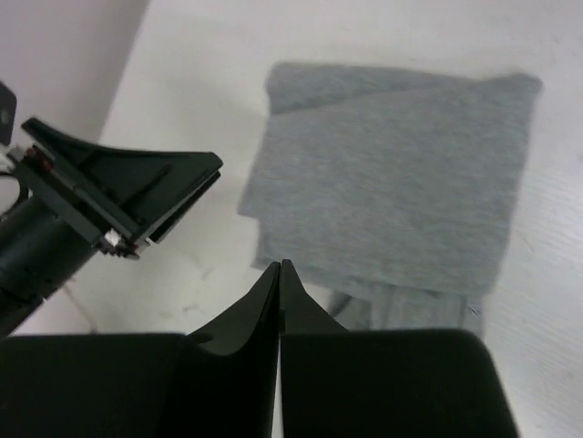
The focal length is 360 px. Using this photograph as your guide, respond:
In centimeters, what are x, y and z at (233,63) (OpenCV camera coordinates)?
(-6.6, -17.6, 39.6)

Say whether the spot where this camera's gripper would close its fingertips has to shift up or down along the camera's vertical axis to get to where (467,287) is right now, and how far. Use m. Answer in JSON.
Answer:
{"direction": "down", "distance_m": 0.026}

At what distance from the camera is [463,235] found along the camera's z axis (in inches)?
9.50

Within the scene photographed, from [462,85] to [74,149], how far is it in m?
0.261

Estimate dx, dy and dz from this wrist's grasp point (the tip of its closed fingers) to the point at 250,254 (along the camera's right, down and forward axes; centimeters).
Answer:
(-3.7, 1.2, 20.8)

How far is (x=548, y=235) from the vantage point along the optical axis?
23.1cm

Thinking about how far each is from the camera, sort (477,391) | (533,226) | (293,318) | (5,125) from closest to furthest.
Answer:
(477,391) < (293,318) < (5,125) < (533,226)

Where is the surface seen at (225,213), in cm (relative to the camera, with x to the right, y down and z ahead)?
(-7.2, -1.0, 38.0)

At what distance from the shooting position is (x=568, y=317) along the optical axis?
222 mm

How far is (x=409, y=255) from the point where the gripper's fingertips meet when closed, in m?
0.141

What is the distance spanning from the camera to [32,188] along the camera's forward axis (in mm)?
215

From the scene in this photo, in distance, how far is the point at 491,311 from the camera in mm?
244

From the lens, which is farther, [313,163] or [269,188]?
[269,188]

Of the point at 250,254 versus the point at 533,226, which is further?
the point at 250,254

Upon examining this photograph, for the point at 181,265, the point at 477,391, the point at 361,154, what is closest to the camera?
the point at 477,391

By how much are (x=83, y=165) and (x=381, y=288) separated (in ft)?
0.744

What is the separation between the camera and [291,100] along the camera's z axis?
334 mm

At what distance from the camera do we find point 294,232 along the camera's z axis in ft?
1.080

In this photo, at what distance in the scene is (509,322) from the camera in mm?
238

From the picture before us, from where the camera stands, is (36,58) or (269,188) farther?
(36,58)

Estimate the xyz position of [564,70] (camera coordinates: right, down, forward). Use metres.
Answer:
(0.180, -0.101, 0.235)

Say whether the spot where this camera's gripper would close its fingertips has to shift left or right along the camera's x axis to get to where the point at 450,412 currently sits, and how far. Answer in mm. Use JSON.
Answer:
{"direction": "right", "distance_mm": 18}

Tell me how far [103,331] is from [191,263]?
0.620 feet

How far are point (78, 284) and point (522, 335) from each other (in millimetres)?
546

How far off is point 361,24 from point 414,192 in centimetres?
16.9

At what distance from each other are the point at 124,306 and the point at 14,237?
10.57 inches

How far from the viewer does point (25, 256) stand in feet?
0.701
